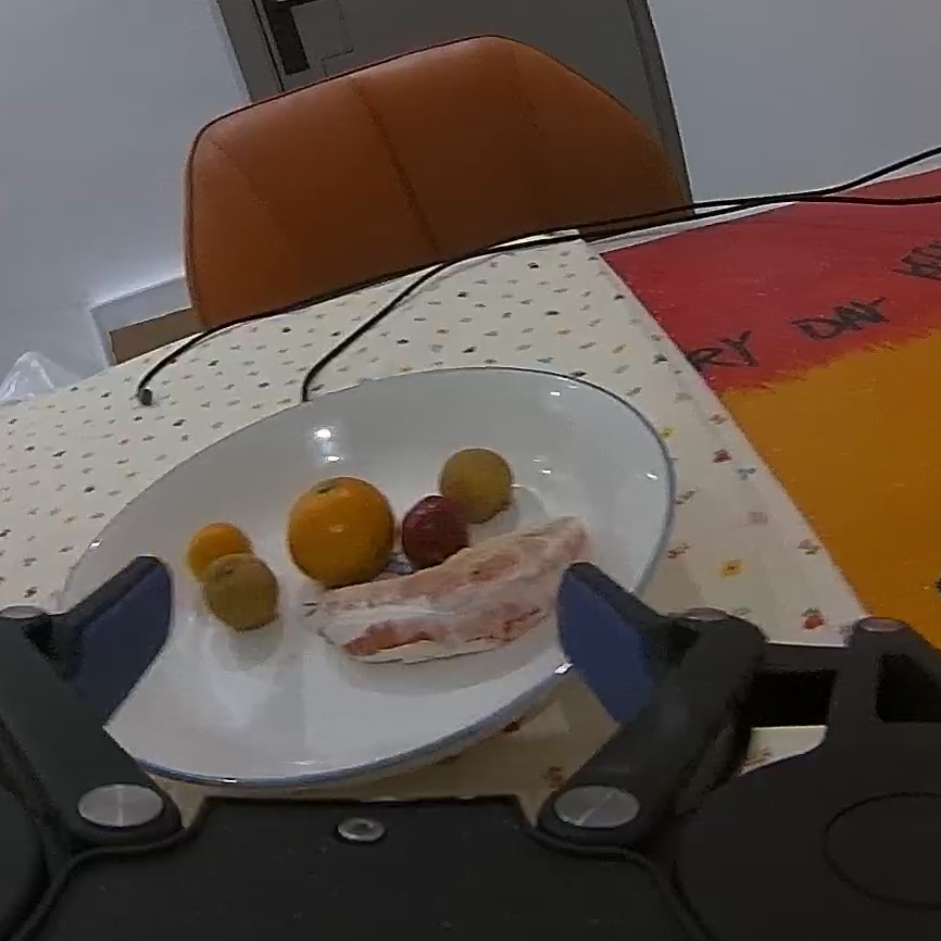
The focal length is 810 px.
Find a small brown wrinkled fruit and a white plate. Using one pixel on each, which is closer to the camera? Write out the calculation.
Small brown wrinkled fruit: at (238, 585), depth ≈ 26.4 cm
White plate: at (268, 707), depth ≈ 23.8 cm
Depths: 23.8 < 26.4
Closer to the camera: white plate
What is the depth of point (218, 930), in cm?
4.3
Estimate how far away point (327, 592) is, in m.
0.282
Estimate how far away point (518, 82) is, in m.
0.755
